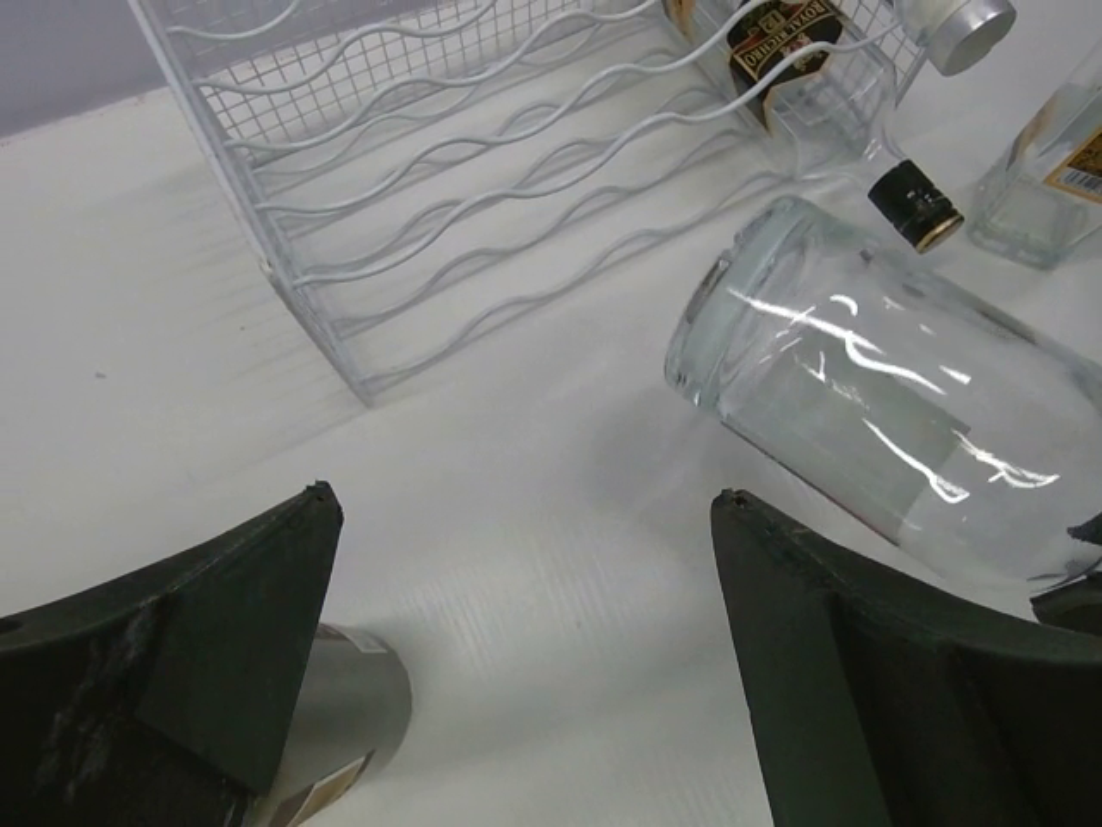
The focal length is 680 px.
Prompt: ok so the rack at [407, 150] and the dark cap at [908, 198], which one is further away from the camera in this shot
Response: The rack

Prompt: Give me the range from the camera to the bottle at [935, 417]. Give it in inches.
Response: 8.8 in

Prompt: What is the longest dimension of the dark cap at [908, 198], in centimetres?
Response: 4.8 cm

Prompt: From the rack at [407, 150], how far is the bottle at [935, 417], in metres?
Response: 0.369 m

